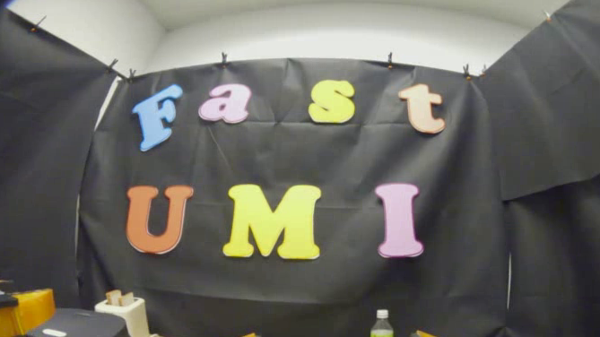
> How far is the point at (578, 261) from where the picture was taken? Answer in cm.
51.7 centimetres.
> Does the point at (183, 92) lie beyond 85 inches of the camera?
Nope.
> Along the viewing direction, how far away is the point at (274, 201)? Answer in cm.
105.7 centimetres.
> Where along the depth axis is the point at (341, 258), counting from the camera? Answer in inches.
36.9 inches.
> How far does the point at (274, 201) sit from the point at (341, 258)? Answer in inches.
13.3 inches.
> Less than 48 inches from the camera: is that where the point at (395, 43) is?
Nope.
